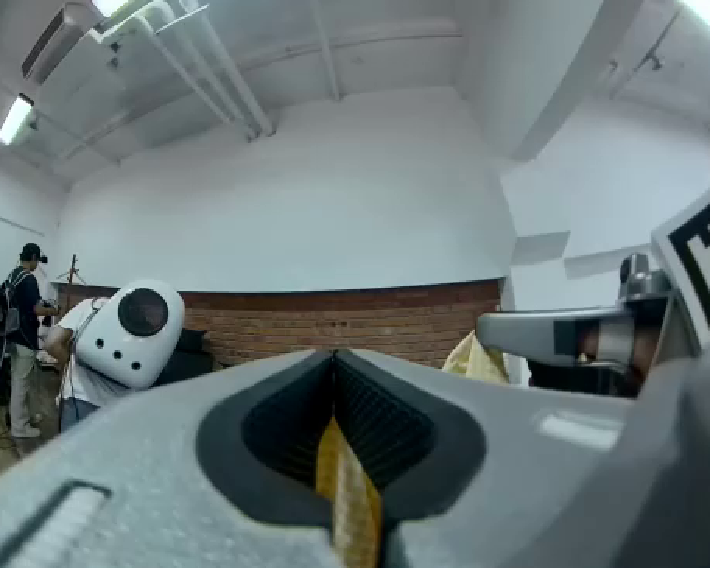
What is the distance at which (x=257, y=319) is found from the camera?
1.66 metres

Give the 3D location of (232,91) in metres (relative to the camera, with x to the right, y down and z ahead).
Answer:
(-1.014, -1.579, 1.382)

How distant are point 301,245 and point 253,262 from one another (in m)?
0.38

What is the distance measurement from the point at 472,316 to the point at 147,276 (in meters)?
2.65

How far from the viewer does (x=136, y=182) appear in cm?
180.4

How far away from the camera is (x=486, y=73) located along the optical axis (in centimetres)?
111.3

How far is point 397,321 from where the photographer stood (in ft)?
5.16

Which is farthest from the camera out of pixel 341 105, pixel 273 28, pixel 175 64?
pixel 341 105

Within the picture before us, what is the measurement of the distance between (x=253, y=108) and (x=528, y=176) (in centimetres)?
201.7

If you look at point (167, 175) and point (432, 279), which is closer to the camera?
point (432, 279)

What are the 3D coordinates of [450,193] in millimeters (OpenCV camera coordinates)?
(667, -597, 1477)

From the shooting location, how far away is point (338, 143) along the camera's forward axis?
5.210ft

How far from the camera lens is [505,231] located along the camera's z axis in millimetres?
1326

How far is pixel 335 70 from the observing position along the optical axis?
137.6cm

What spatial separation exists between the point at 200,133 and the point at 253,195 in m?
1.14

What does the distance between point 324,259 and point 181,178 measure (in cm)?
166.1

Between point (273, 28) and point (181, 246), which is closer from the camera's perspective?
point (273, 28)

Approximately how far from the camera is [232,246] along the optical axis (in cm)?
160.0

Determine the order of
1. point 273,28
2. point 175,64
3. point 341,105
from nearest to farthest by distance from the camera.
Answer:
point 175,64 → point 273,28 → point 341,105

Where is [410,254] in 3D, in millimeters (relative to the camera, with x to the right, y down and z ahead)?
(353, -182, 1474)

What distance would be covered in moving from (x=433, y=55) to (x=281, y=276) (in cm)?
207.2

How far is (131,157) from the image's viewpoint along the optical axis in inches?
73.46

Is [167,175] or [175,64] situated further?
[167,175]
